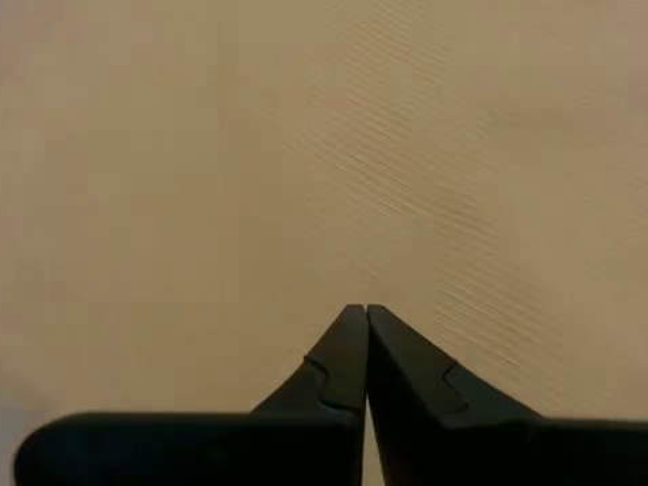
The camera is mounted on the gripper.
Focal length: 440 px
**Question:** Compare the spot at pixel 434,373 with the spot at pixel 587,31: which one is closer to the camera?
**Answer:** Looks like the spot at pixel 434,373.

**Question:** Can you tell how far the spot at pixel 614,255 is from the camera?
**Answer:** The camera is 167 mm from the spot at pixel 614,255.

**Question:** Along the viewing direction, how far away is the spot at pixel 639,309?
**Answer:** Around 162 mm.

